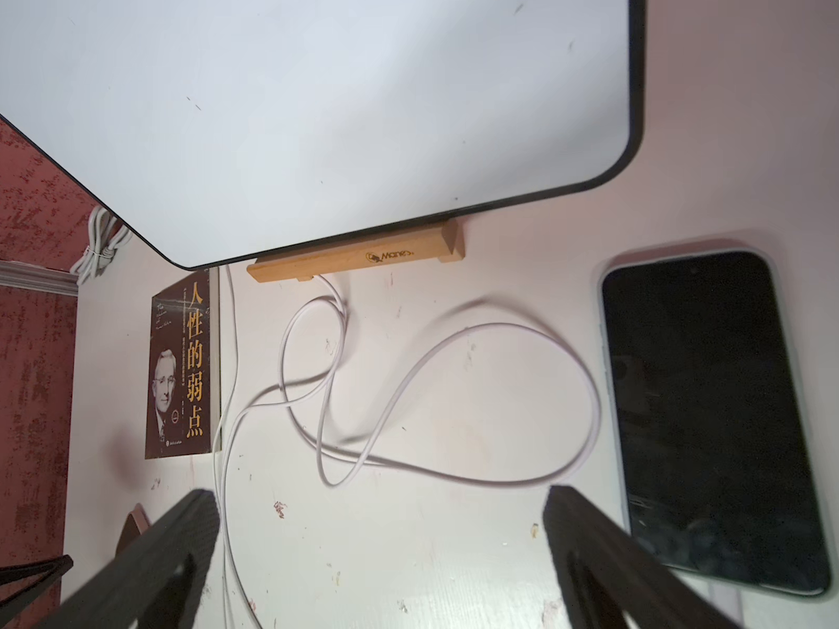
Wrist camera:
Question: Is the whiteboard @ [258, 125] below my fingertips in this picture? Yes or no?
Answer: no

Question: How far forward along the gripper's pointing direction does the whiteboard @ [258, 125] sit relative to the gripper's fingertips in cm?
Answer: approx. 17.6 cm

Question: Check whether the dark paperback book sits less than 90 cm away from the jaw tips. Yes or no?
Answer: yes

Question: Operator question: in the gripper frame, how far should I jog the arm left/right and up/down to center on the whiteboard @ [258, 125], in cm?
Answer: 7.4 cm left, 8.5 cm up

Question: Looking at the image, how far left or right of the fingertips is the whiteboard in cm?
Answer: 7.4 cm left

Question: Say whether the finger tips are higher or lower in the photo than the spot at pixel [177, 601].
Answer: higher

